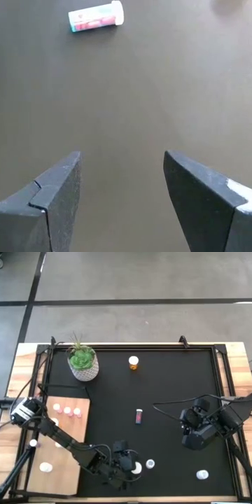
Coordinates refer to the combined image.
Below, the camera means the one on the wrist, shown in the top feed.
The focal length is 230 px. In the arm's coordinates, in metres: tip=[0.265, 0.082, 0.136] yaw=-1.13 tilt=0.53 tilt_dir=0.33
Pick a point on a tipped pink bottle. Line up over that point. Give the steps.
Tipped pink bottle: at (96, 17)
Spot straight below the gripper: (107, 163)
Gap right in the image ~ -0.015 m
Gap up in the image ~ 0.168 m
Image right, in the arm's axes = (cos(yaw), sin(yaw)) = (cos(-1.13), sin(-1.13)) = (0.427, -0.904)
Image up, in the arm's axes = (-sin(yaw), cos(yaw)) = (0.904, 0.427)
Move = gap right * image right + gap up * image up = -0.015 * (0.427, -0.904) + 0.168 * (0.904, 0.427) = (0.145, 0.085) m
New position = tip + move = (0.265, 0.082) + (0.145, 0.085) = (0.410, 0.167) m
Length of the move = sqrt(0.145**2 + 0.085**2) = 0.168 m
Lined up before the move (within 0.02 m)? 0.168 >= 0.02, so no
